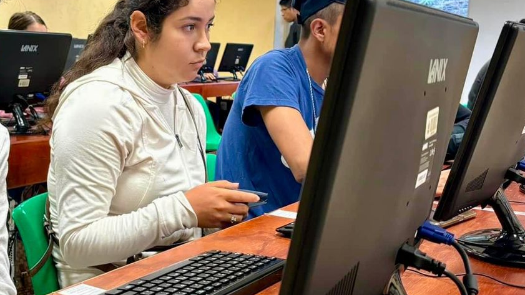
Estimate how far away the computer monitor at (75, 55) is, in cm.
426.6
